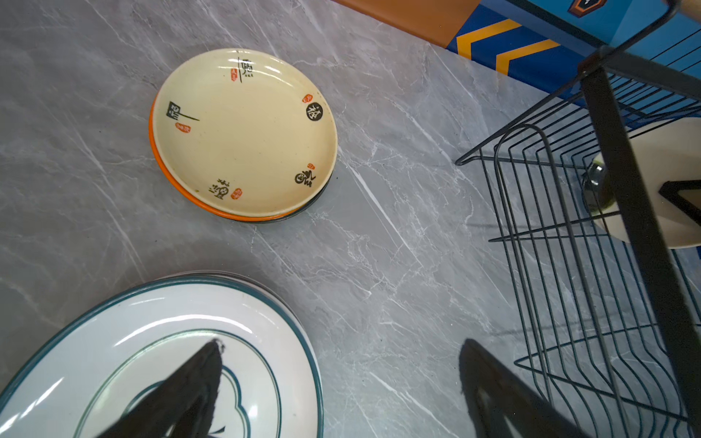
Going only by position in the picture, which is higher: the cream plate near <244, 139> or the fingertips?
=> The cream plate near <244, 139>.
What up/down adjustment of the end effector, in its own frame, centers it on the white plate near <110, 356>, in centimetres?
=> Down 5.4 centimetres.
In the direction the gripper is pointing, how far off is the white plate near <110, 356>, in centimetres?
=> 3.9 centimetres.
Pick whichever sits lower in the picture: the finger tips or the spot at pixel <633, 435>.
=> The spot at pixel <633, 435>.
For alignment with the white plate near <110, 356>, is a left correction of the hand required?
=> Yes.
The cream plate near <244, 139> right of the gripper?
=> No.
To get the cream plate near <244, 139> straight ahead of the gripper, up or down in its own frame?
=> Up.
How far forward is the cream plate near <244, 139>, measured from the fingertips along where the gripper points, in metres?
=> 0.177 metres.
